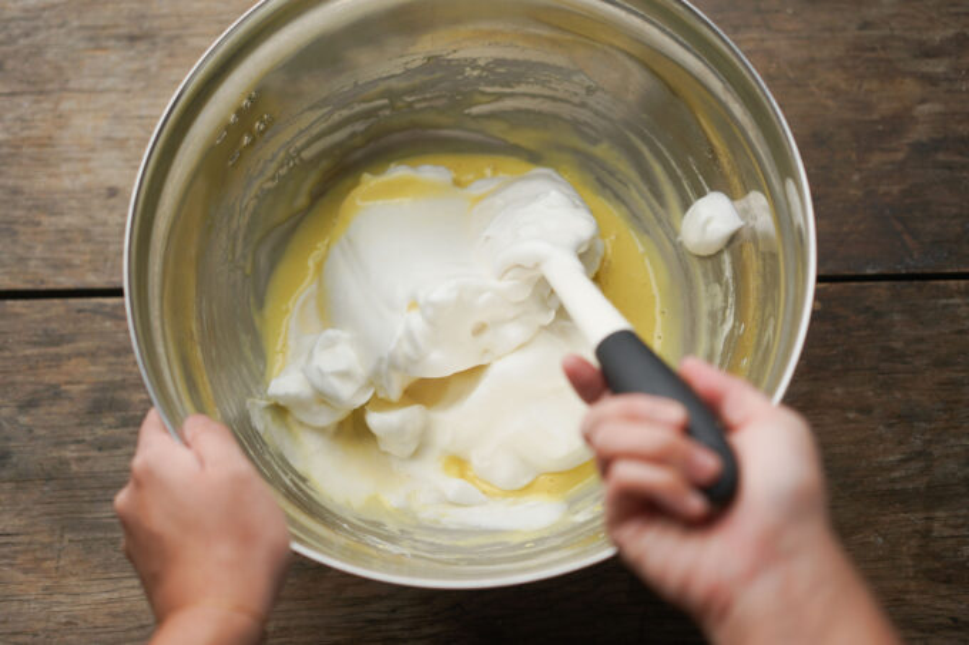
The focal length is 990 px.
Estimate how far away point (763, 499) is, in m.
0.506
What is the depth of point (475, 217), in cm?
82.9
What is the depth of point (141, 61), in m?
0.814
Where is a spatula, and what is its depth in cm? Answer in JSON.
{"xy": [636, 362], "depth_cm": 55.6}
